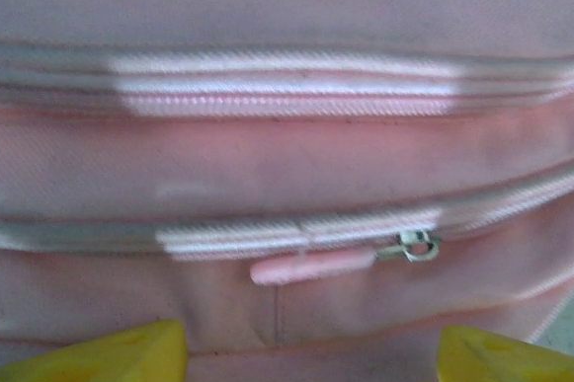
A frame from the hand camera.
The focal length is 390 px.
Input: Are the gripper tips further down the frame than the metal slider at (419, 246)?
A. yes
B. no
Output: A. yes
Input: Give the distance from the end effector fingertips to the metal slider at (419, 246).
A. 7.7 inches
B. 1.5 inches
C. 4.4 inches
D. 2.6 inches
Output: B. 1.5 inches
